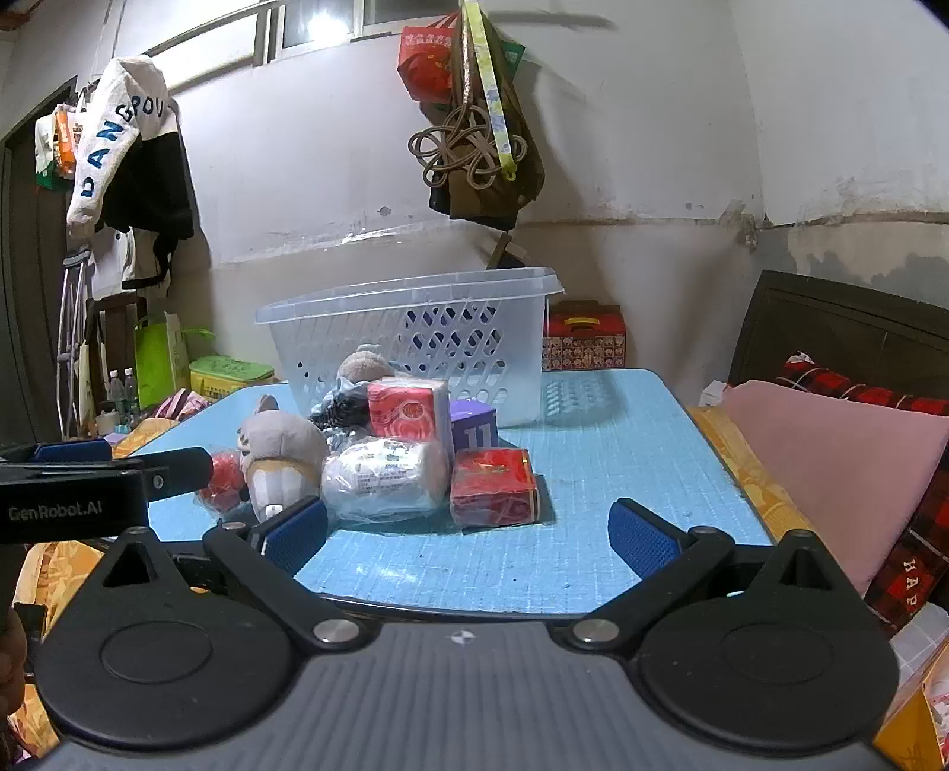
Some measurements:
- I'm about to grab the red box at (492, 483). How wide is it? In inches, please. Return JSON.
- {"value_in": 1.8}
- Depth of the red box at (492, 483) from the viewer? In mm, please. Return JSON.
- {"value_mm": 242}
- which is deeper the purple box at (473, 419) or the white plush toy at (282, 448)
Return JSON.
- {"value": "purple box"}
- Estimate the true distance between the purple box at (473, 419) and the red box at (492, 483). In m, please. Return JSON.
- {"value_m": 0.074}
